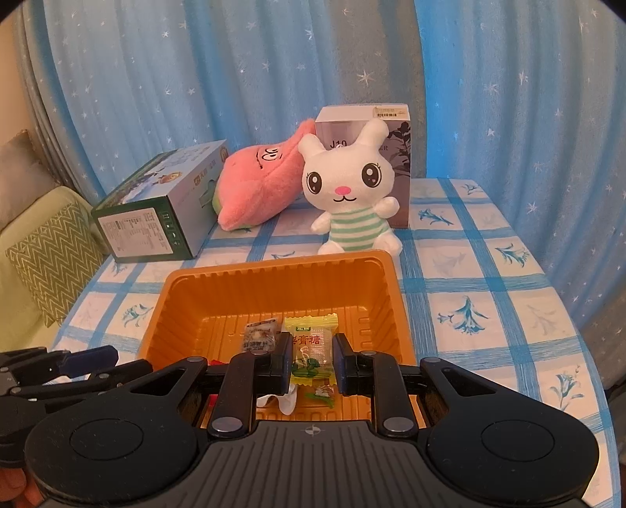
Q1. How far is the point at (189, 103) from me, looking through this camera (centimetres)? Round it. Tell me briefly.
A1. Estimated at 63 centimeters.

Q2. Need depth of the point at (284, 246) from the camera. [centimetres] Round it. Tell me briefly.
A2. Depth: 46 centimeters.

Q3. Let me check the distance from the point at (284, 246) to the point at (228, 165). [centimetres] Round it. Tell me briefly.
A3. Close to 18 centimeters.

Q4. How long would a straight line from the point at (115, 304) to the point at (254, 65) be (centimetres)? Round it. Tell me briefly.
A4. Around 58 centimeters, point to point.

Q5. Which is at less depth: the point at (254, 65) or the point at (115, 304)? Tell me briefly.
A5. The point at (115, 304) is nearer the lens.

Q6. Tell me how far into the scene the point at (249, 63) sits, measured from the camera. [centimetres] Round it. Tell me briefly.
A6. Maybe 53 centimeters.

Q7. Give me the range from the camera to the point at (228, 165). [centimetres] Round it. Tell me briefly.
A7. Its depth is about 47 centimeters.

